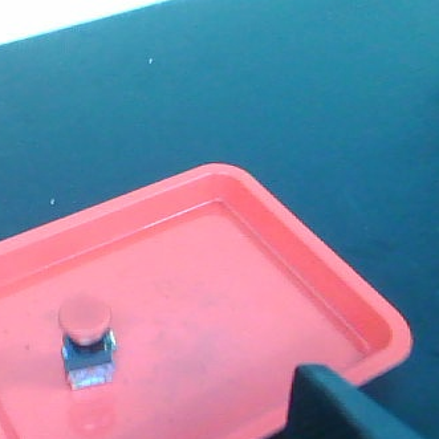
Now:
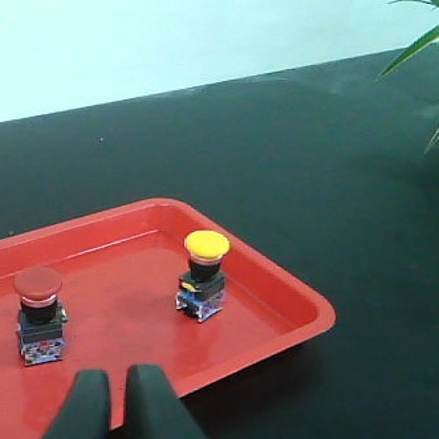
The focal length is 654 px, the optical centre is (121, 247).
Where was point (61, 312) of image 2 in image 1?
[109, 340]
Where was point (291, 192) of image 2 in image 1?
[366, 141]
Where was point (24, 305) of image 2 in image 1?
[70, 340]
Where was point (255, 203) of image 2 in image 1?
[324, 157]
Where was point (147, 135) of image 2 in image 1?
[203, 55]
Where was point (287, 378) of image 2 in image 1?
hidden
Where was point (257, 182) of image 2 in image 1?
[328, 125]
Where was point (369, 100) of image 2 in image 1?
out of view
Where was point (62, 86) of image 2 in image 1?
out of view
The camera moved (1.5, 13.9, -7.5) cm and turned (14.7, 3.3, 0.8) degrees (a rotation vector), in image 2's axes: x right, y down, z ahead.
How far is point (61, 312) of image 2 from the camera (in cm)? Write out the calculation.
Same point in image 1: (109, 340)
Lens distortion: small
Corrected for the turn = (109, 340) rotated by (-14.7, -3.3, -0.8) degrees = (71, 523)
Parallax in y = 523 − 312 = 211 px
Pixels from centre = 523 − 247 = 276 px
Depth = (focal length × move down − pixels from centre × move ahead) ÷ parallax = (654 × 13.9 − 276 × (-7.5)) ÷ 211 = (9090.6 − (-2070)) ÷ 211 = 11160.6 ÷ 211 = 52.9 cm
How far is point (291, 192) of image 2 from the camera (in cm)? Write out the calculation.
Same point in image 1: (366, 141)
Lens distortion: small
Corrected for the turn = (366, 141) rotated by (-14.7, -3.3, -0.8) degrees = (322, 307)
Parallax in y = 307 − 192 = 115 px
Pixels from centre = 307 − 247 = 60 px
Depth = (focal length × move down − pixels from centre × move ahead) ÷ parallax = (654 × 13.9 − 60 × (-7.5)) ÷ 115 = (9090.6 − (-450)) ÷ 115 = 9540.6 ÷ 115 = 83.0 cm
